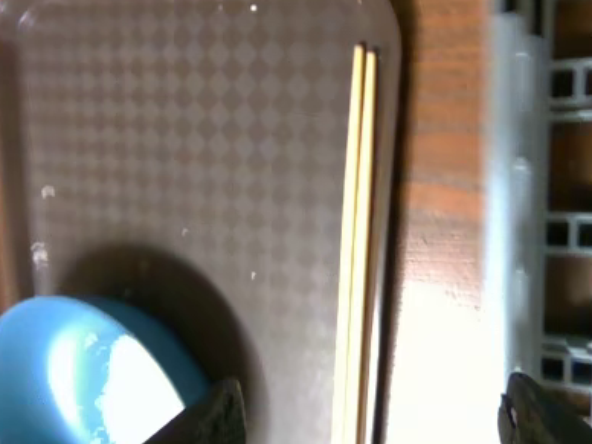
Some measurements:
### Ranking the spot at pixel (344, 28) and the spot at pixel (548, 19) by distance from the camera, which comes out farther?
spot at pixel (344, 28)

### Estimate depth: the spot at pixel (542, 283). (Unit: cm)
21.5

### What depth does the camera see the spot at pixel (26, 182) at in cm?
40.1

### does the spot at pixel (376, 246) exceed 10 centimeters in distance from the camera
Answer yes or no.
Yes

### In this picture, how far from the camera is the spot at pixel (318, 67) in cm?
27.4

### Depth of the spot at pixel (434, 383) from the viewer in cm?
27.1

